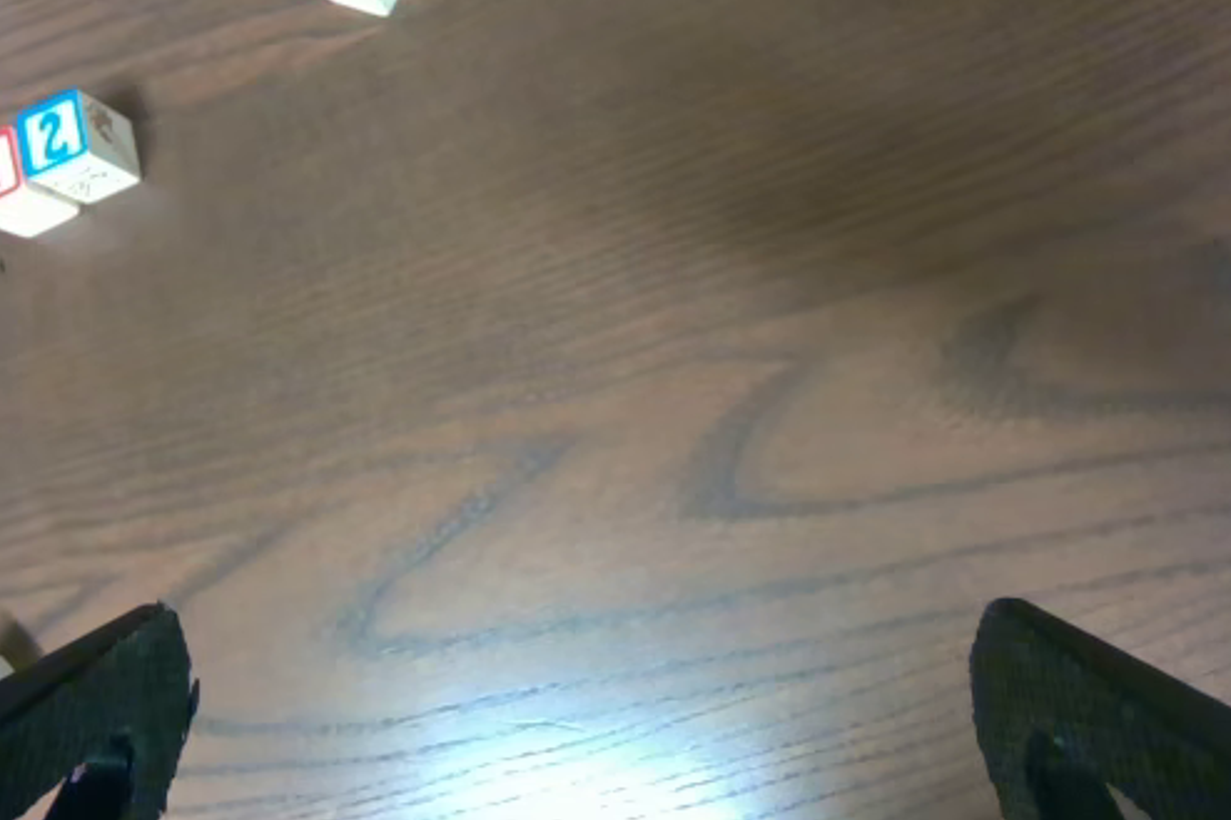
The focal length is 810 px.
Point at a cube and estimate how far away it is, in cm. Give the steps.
Location: (80, 150)
Edges: (67, 93), (89, 203)
Size in pixels = sqrt((89 - 67)**2 + (203 - 93)**2) = 112 px
Actual size ~ 4.4 cm
Depth = focal length * actual size / size in pixels = 810 * 4.4 / 112 = 31.8 cm
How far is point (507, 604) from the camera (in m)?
0.28
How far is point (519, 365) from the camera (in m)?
0.29
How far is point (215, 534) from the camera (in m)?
0.31
